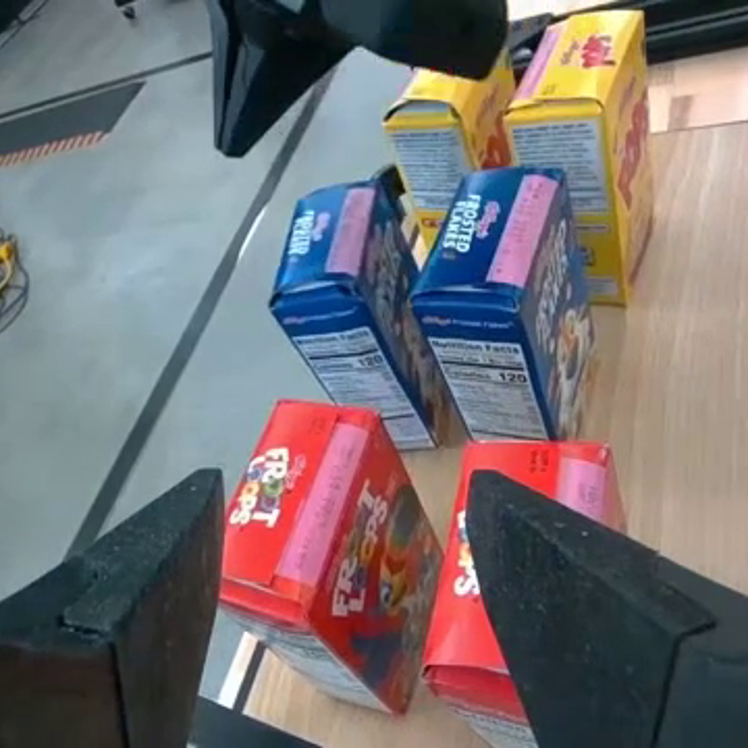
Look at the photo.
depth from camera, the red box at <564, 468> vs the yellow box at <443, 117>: closer
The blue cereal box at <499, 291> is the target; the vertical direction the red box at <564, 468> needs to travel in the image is up.
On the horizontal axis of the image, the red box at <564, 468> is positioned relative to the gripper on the right.
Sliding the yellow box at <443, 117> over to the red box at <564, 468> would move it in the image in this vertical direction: down.
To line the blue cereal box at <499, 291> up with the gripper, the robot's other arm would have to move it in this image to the left.
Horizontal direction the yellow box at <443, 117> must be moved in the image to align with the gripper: left.
